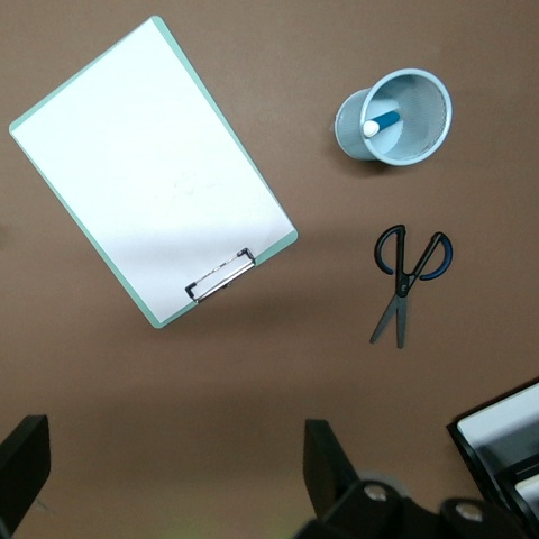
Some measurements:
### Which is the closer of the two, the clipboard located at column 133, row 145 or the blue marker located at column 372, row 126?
the blue marker

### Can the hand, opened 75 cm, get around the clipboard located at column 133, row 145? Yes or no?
yes

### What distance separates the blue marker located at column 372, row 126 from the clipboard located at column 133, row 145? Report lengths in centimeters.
~27.1 cm

